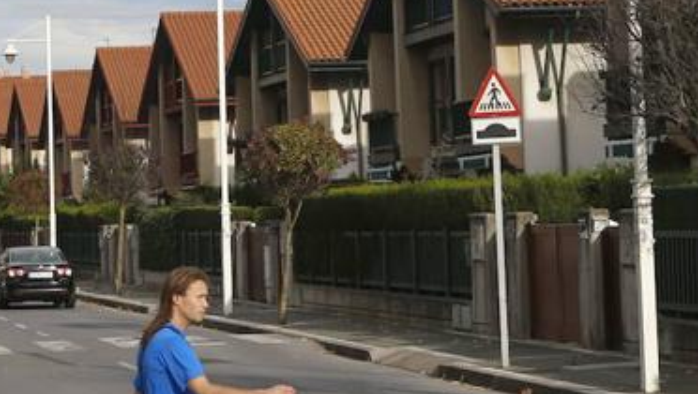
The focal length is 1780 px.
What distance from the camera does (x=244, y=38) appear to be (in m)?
58.7

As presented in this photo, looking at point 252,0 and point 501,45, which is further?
point 252,0

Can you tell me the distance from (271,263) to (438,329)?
11027 millimetres

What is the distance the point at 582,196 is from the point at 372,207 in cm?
754

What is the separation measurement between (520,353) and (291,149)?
10612 mm

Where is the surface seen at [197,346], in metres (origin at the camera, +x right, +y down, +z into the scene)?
(-2.45, 2.42, 28.93)

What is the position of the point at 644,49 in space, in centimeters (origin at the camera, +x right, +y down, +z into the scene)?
(281, -140, 1694)

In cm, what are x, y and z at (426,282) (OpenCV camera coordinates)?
(136, 150, 3121)

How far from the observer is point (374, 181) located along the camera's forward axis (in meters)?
47.2

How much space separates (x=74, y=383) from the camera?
22355 mm

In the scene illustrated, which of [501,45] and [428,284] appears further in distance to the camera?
[501,45]

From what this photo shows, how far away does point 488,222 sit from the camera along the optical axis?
27.0 meters

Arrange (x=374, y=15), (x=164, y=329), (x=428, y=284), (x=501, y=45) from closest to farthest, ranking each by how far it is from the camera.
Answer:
(x=164, y=329) → (x=428, y=284) → (x=501, y=45) → (x=374, y=15)

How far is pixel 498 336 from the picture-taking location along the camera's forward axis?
26.8 m

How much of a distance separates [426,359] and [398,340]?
12.0 ft

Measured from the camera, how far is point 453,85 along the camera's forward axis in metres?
43.5

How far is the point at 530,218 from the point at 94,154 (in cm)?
3361

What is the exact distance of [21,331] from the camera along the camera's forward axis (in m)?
34.1

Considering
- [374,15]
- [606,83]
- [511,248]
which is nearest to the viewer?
[606,83]

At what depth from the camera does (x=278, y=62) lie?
5614cm

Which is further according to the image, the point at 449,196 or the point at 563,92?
the point at 563,92

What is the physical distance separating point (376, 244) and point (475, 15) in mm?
8810

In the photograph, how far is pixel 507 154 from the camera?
39.8m
